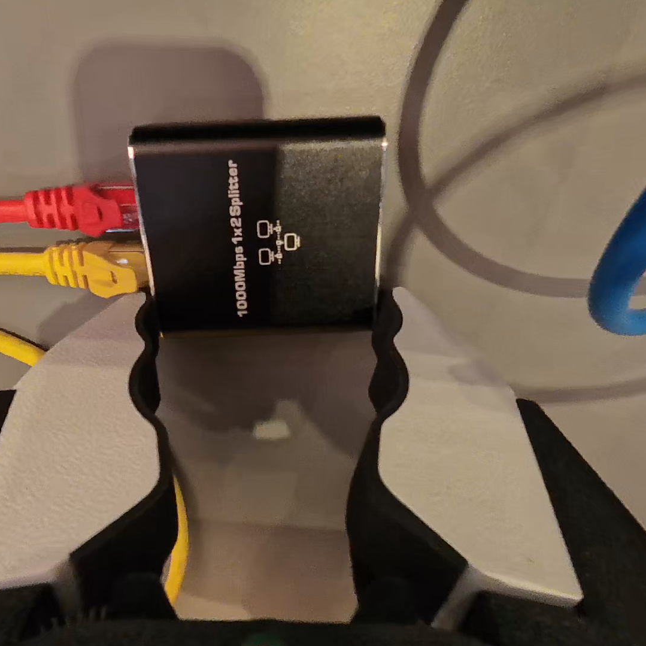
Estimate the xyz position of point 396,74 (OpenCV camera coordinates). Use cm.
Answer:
(1.6, -6.1, 12.2)

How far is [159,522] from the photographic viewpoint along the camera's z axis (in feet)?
0.227

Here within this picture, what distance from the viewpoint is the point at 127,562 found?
6.6cm

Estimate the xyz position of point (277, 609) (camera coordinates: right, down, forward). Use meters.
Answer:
(-0.022, 0.125, 0.208)

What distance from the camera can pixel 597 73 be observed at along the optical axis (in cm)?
12.7

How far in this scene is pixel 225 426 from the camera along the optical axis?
0.535ft

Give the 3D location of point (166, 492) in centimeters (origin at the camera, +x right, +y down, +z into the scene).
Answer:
(-2.4, 2.5, 7.0)

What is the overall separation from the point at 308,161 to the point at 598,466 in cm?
15.6

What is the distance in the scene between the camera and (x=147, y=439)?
0.077m

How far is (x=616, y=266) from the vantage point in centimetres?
7.6

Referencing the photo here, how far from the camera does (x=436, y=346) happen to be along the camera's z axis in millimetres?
107

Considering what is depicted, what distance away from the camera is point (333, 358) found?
156mm

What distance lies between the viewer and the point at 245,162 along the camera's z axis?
106 mm
